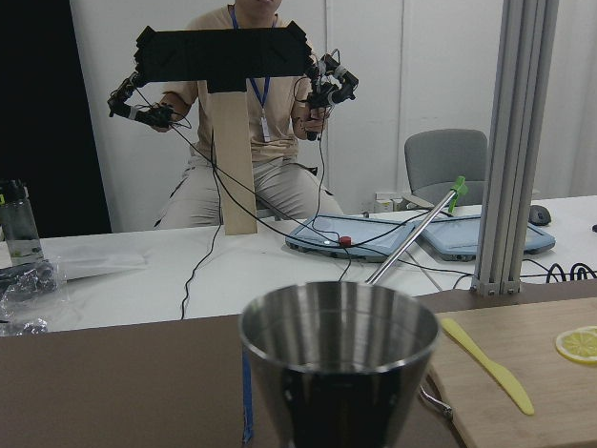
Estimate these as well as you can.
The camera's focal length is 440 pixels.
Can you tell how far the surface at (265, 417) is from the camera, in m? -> 0.475 m
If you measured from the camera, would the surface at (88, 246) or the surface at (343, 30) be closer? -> the surface at (88, 246)
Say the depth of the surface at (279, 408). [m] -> 0.263 m
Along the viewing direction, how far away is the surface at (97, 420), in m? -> 0.480 m
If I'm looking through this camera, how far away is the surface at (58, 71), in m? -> 2.109 m
